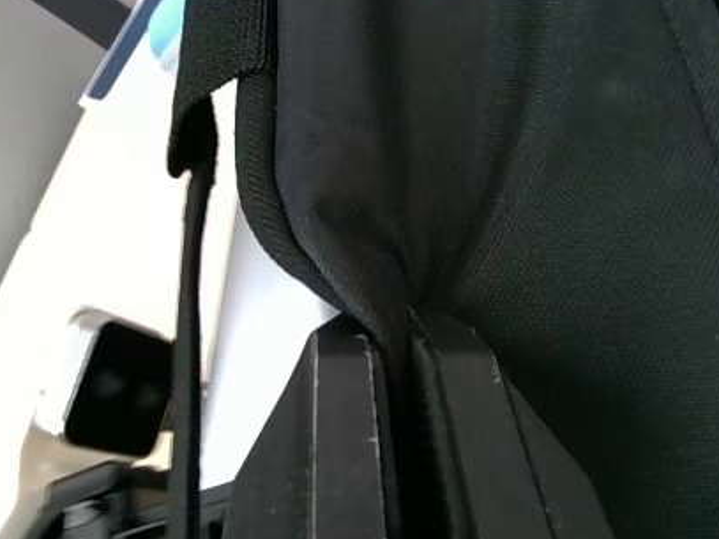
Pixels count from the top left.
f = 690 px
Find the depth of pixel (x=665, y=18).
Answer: 4.6 inches
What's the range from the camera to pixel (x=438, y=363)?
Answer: 3.0 inches
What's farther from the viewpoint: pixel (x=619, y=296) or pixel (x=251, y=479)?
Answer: pixel (x=619, y=296)
